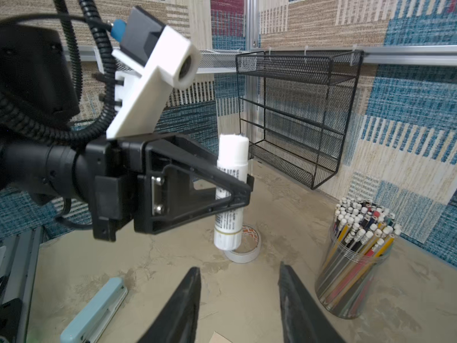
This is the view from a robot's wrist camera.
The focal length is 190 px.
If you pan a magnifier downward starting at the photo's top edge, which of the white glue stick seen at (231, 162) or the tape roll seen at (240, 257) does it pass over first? The white glue stick
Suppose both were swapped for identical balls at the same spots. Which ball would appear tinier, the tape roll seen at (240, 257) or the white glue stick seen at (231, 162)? The tape roll
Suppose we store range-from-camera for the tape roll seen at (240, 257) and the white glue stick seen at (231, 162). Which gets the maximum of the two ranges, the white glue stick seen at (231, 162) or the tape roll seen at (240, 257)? The tape roll
